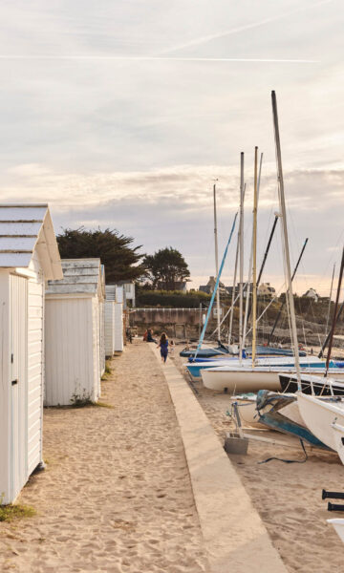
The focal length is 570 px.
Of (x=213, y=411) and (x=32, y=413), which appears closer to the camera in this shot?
(x=32, y=413)

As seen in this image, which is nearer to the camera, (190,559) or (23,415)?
(190,559)

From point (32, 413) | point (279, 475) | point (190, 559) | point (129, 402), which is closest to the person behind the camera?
point (190, 559)

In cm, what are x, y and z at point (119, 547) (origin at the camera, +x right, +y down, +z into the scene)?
(-51, 257, 564)

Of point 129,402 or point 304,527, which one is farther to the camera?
point 129,402

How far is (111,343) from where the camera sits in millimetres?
29438

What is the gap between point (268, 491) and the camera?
8.27 meters

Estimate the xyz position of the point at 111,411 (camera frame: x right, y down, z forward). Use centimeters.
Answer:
(-148, 304, 1396)

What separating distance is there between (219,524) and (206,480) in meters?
1.64

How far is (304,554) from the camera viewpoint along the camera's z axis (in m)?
5.93

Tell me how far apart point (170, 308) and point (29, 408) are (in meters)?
57.2

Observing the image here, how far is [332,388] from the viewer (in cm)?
1341

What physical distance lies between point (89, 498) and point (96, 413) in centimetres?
640

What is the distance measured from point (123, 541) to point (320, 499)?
335cm

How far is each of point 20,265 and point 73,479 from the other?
11.2 feet

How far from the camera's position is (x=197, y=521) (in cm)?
632

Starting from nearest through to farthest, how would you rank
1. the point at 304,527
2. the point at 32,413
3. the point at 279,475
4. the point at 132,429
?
the point at 304,527
the point at 32,413
the point at 279,475
the point at 132,429

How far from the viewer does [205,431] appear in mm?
11195

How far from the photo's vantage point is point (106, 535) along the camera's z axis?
19.6 feet

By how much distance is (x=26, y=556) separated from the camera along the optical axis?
17.7ft

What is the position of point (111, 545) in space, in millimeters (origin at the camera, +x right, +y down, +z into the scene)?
(-603, 2577, 5691)

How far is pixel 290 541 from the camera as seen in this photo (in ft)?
20.5

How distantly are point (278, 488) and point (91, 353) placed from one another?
22.6 ft
